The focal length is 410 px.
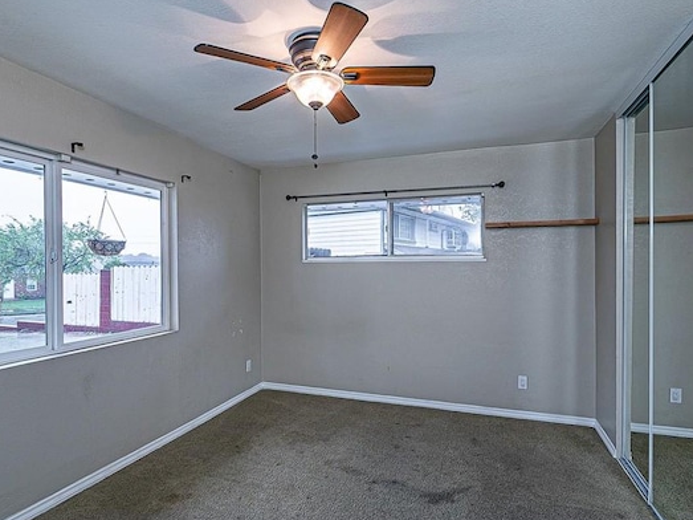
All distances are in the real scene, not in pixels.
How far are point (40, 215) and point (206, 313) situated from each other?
5.27 ft

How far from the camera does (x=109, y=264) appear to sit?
9.27 feet

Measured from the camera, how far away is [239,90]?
247 centimetres

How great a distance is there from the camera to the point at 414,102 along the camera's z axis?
9.01 ft

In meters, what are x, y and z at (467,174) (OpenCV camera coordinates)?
(1.11, -0.79, 3.89)

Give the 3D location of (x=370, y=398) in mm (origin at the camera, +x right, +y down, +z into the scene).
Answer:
(235, 1404, 4180)

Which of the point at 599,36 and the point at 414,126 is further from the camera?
the point at 414,126

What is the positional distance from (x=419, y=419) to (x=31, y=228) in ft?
10.6

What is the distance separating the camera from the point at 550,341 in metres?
3.67

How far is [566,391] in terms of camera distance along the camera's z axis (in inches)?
143

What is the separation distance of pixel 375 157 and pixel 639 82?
2.14 metres

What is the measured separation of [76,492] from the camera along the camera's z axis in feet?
7.81

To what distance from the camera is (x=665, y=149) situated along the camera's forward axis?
2.26 meters

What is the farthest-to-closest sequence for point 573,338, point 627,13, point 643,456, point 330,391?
1. point 330,391
2. point 573,338
3. point 643,456
4. point 627,13

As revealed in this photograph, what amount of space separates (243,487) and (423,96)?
2.68 m

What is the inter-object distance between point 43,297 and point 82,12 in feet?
5.15

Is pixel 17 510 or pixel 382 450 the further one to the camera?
pixel 382 450

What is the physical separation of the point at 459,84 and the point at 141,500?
3064mm

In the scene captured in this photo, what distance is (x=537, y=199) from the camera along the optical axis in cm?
370

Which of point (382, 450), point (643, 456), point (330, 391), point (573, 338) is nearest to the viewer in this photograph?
point (643, 456)

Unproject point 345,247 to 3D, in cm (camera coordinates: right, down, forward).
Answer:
(-2, -13, 435)

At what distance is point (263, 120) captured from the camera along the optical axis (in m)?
3.00
